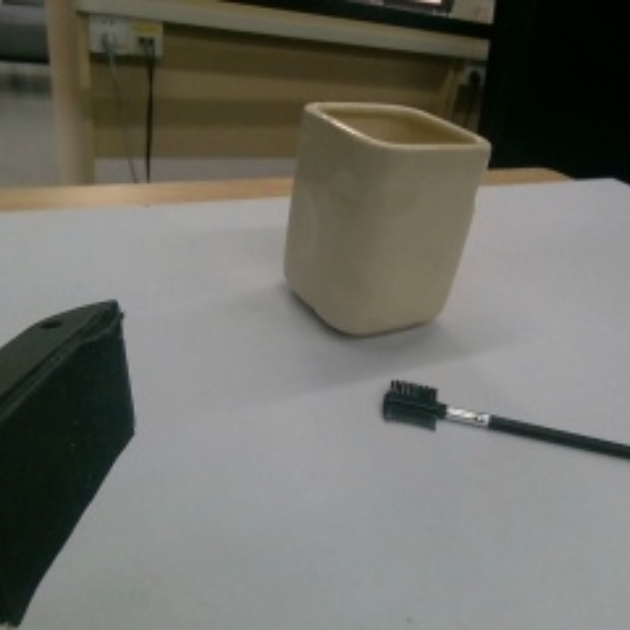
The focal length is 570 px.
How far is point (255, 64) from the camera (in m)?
1.618
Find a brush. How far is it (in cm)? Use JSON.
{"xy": [413, 405], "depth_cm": 26.8}
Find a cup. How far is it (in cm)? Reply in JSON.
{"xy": [389, 169], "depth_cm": 25.8}
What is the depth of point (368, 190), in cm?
26.3
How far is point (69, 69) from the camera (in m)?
1.520
